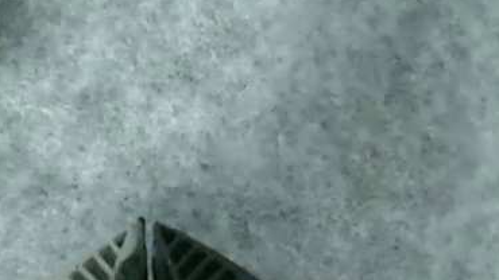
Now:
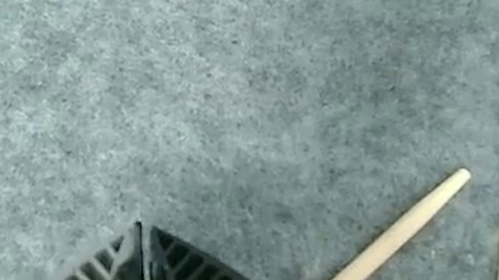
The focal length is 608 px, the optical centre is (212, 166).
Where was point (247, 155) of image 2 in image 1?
[387, 228]
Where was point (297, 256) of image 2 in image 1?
out of view
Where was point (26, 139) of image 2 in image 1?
[163, 136]
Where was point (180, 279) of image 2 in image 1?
on the gripper
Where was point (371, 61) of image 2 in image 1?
out of view
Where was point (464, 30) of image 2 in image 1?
out of view
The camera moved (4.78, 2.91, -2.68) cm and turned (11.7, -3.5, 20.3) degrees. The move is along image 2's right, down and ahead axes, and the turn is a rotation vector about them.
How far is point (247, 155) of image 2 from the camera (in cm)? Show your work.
Match in image 1: (387, 228)
Lens distortion: small
Without the rotation = (387, 228) rotated by (-11.7, 3.5, -20.3) degrees = (468, 282)
Shift in x = 468 - 247 = 221 px
Pixels from centre = 468 - 212 = 256 px
Depth = (focal length * move right - pixels from centre * move ahead) / shift = (608 * 4.78 - 256 * (-2.68)) / 221 = (2906.24 - (-686.08)) / 221 = 3592.32 / 221 = 16.3 cm
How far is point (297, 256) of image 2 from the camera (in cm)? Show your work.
Match in image 1: out of view, so can't triangulate
Depth by eye: about 16.3 cm
